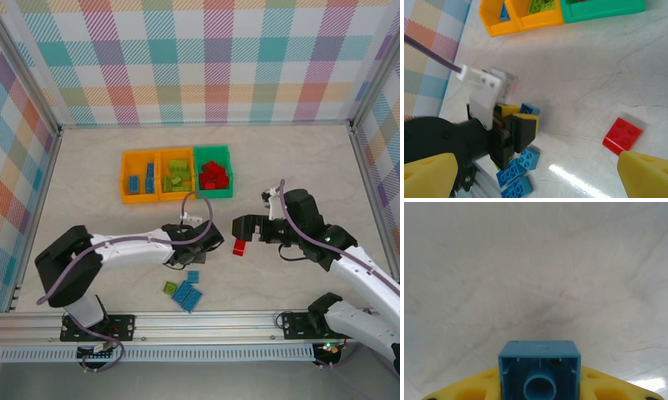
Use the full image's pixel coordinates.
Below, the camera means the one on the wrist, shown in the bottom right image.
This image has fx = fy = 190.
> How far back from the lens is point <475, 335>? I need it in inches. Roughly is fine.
Along the camera's viewing axis, point <475, 335> is 5 in out.
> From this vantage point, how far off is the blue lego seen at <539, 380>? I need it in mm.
The blue lego seen at <539, 380> has a depth from the camera of 79 mm.
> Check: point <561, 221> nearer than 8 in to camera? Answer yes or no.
yes
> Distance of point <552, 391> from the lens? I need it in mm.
Point <552, 391> is at a depth of 75 mm.
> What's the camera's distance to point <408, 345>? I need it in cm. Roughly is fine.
The camera sees point <408, 345> at a depth of 13 cm.
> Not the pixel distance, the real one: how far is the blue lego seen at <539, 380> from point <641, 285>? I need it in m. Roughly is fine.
The real-world distance between the blue lego seen at <539, 380> and point <641, 285> is approximately 0.09 m.
